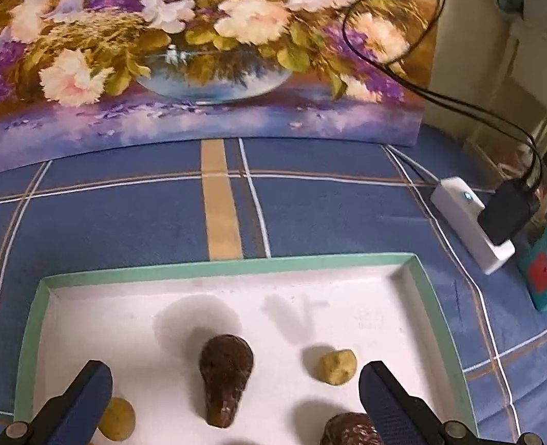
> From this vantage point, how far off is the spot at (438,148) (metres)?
Around 0.450 m.
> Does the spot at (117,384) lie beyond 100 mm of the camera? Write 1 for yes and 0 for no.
1
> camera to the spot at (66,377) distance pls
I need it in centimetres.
The spot at (66,377) sits about 15.9 cm away.
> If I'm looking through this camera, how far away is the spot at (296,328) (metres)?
Approximately 0.212 m.
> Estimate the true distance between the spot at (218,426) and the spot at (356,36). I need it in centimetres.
Straight line: 39.9 cm.
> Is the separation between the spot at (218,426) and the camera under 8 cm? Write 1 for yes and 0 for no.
0
